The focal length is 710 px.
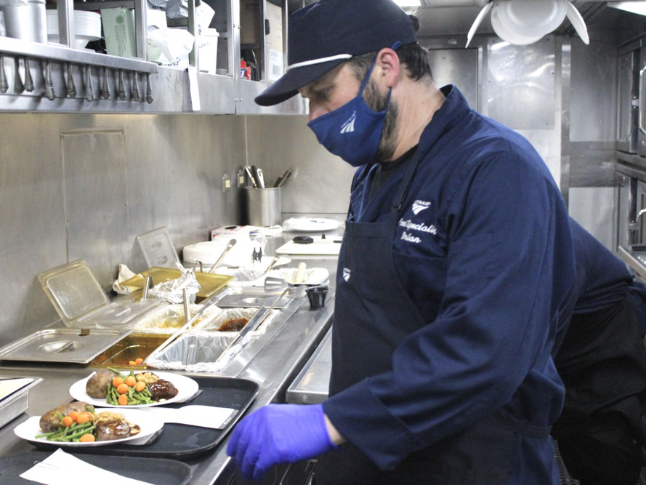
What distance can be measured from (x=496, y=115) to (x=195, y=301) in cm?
327

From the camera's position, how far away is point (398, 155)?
1.35m

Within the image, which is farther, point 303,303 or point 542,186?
point 303,303

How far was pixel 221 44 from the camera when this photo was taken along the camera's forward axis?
2781 millimetres

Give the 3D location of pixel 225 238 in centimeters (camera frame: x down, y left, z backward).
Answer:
(-2, 51, -374)

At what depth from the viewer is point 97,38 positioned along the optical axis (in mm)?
1674

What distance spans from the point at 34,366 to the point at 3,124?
2.37 ft

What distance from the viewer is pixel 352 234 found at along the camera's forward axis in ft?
4.40

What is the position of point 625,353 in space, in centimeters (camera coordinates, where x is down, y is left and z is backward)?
(36, -98, -234)

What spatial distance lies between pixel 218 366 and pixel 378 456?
3.07 ft

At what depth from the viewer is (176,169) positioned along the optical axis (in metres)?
3.39

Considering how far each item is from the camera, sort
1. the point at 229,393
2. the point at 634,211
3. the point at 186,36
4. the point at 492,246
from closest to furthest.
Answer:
the point at 492,246, the point at 229,393, the point at 186,36, the point at 634,211

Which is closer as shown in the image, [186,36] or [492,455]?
[492,455]

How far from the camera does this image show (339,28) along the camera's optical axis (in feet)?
4.08

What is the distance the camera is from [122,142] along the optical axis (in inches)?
112

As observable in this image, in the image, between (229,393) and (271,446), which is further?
(229,393)

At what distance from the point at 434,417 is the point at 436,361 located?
0.09 meters

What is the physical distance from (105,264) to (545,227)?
203cm

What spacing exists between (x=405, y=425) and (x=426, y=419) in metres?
0.03

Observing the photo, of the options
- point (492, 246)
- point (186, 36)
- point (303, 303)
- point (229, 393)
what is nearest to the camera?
point (492, 246)

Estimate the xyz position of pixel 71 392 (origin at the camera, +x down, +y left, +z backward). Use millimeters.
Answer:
(358, 601, -1695)

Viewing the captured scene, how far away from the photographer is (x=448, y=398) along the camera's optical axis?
3.47 feet

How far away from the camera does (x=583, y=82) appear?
5614 mm
